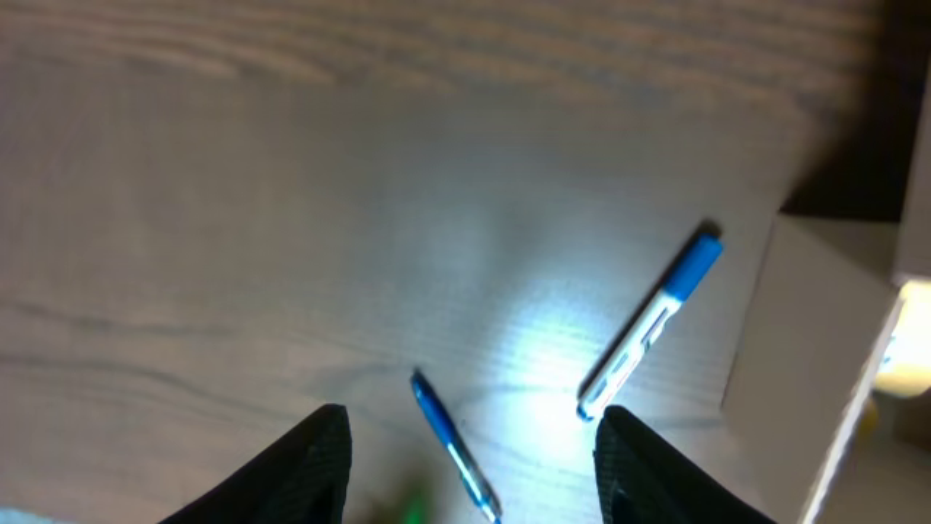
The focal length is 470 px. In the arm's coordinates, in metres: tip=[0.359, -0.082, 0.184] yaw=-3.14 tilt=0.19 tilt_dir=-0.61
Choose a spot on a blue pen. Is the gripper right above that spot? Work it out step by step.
Blue pen: at (687, 275)
Going straight down, the gripper lands at: (520, 208)
Offset right in the image: about 0.094 m
Offset up in the image: about -0.030 m
Image right, in the arm's axes = (cos(yaw), sin(yaw)) = (cos(-3.14), sin(-3.14)) = (-1.000, -0.002)
Image up, in the arm's axes = (-sin(yaw), cos(yaw)) = (0.002, -1.000)
Move = offset right * image right + offset up * image up = 0.094 * (-1.000, -0.002) + (-0.030) * (0.002, -1.000) = (-0.094, 0.030) m
Goal = tip + move = (0.359, -0.082) + (-0.094, 0.030) = (0.265, -0.052) m
Distance to move = sqrt((-0.094)^2 + 0.030^2) = 0.099 m
Lined up (within 0.02 m)? 0.099 >= 0.02, so no
